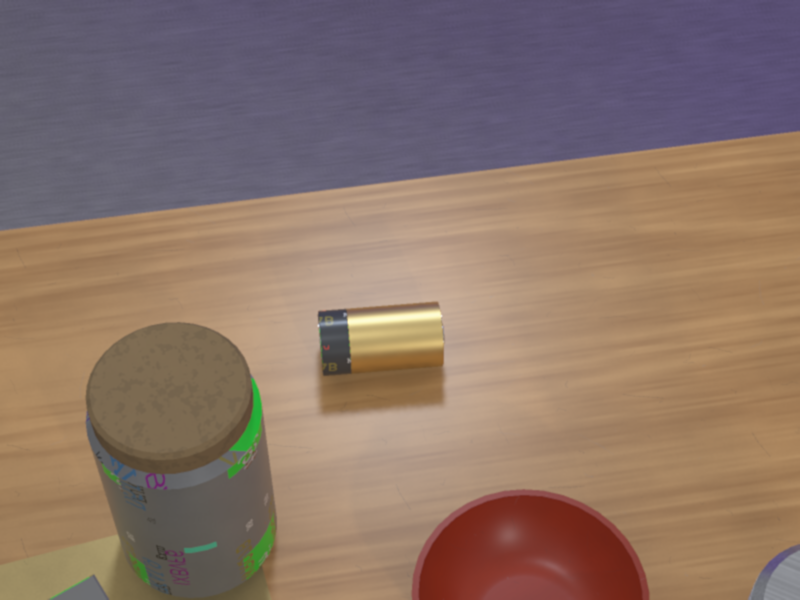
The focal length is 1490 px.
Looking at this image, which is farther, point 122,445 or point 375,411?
point 375,411

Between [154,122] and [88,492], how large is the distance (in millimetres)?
1421

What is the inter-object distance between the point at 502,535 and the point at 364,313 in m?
0.132

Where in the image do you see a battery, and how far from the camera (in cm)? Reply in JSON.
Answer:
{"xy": [381, 338], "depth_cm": 73.4}

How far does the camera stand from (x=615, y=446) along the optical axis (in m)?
0.731

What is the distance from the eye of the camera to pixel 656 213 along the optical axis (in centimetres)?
82.2

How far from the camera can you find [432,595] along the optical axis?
2.175ft

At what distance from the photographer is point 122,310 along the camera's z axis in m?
0.781

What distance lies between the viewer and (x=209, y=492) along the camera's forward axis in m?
0.607

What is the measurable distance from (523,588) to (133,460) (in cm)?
19.8

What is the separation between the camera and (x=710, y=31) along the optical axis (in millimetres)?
2195

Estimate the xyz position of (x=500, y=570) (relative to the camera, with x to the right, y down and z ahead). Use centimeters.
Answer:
(4.6, 12.5, 68.6)

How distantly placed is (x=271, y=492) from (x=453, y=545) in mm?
86

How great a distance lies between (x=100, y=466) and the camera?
610 millimetres

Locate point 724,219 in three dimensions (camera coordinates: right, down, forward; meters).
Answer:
(0.178, -0.044, 0.819)

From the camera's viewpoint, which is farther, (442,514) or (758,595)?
(442,514)

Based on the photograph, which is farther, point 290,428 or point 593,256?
point 593,256

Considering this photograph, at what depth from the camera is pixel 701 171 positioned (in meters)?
0.841
